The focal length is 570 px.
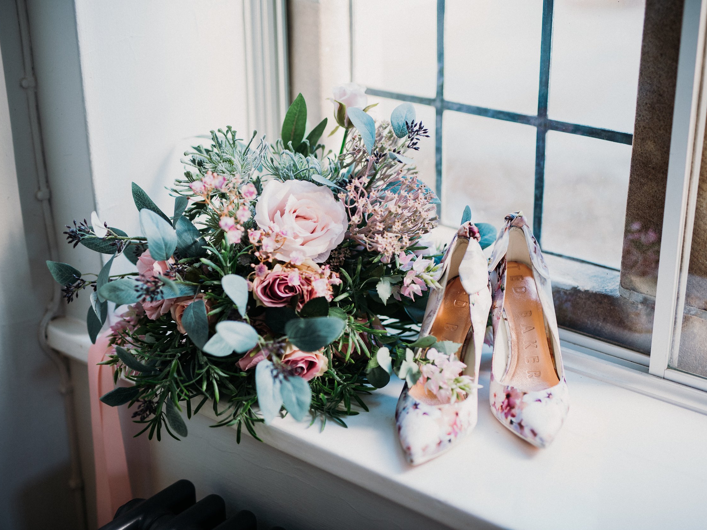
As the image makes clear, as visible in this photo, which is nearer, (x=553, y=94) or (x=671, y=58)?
(x=671, y=58)

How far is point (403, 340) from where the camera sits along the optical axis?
2.79ft

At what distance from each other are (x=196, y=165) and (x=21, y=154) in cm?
35

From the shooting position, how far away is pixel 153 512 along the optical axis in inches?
32.2

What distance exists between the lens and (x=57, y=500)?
1.12 m

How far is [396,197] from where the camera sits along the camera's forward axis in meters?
0.73

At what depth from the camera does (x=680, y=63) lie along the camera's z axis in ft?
2.31

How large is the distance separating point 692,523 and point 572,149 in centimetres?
55

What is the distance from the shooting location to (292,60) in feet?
3.60

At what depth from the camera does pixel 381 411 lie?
0.79m

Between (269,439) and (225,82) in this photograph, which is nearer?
(269,439)

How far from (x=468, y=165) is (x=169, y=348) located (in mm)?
615

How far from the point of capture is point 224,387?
770 mm

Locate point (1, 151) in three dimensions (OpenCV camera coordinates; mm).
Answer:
(-556, -179, 889)

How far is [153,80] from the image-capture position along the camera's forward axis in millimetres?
915

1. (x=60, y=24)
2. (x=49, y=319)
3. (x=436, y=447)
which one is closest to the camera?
(x=436, y=447)

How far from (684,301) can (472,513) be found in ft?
1.41

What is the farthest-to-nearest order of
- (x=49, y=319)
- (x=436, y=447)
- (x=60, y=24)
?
(x=49, y=319), (x=60, y=24), (x=436, y=447)

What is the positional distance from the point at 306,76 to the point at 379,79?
140 millimetres

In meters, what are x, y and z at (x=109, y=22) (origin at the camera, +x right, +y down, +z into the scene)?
(-0.36, -0.36, 0.84)

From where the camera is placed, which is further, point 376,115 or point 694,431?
point 376,115

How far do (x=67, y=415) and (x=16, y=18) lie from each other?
0.70m

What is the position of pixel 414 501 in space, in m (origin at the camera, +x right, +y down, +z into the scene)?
(0.07, 0.28, 0.67)
